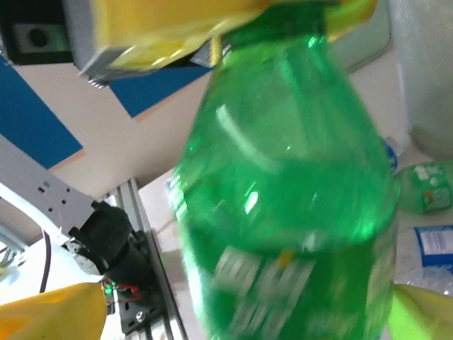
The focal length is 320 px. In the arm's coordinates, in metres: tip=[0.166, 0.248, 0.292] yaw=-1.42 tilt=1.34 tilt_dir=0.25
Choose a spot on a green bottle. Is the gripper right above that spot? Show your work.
Green bottle: at (435, 186)
Going straight down, the gripper lands at: (244, 299)
Gap right in the image ~ 0.148 m
Gap up in the image ~ 0.230 m
Image right, in the arm's axes = (cos(yaw), sin(yaw)) = (cos(-1.42), sin(-1.42)) = (0.150, -0.989)
Image up, in the arm's axes = (-sin(yaw), cos(yaw)) = (0.989, 0.150)
Move = gap right * image right + gap up * image up = 0.148 * (0.150, -0.989) + 0.230 * (0.989, 0.150) = (0.250, -0.112) m
New position = tip + move = (0.166, 0.248) + (0.250, -0.112) = (0.416, 0.136) m
Length of the move = sqrt(0.250**2 + (-0.112)**2) = 0.274 m
Lined up (within 0.02 m)? 0.274 >= 0.02, so no
